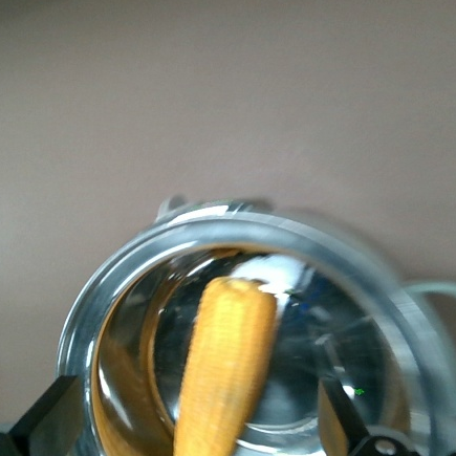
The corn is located 11.0 centimeters from the end effector's fingertips.
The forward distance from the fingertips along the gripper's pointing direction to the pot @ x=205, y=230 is 9.5 centimeters.
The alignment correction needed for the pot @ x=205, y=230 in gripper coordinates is 0.3 centimeters left and 5.6 centimeters up.
